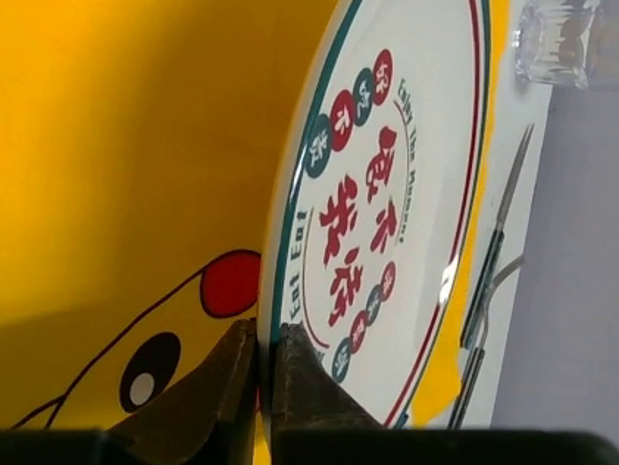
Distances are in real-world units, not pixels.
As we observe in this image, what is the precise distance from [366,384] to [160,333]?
101 mm

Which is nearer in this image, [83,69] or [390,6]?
[83,69]

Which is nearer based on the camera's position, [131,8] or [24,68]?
[24,68]

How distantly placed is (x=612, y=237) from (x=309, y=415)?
0.68 metres

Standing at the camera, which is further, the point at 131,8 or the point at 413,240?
the point at 413,240

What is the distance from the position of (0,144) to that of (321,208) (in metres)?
0.09

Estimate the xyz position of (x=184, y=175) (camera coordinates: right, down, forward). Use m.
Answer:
(-0.041, -0.018, 0.187)

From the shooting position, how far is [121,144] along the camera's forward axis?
16.4cm

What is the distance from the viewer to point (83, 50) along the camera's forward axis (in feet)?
0.49

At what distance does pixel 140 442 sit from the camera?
69 mm

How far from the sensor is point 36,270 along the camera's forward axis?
0.15 metres

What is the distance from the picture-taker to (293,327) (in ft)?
0.44

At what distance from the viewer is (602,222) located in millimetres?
671

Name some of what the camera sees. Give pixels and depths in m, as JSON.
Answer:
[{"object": "plate", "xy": [383, 192], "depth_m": 0.231}, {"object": "metal cutlery", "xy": [496, 243], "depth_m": 0.547}]

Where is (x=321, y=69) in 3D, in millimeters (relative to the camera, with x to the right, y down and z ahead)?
(3, -36, 131)

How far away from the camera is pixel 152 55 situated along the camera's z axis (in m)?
0.17

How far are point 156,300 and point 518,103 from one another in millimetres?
434

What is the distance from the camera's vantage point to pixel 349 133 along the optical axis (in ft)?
0.61
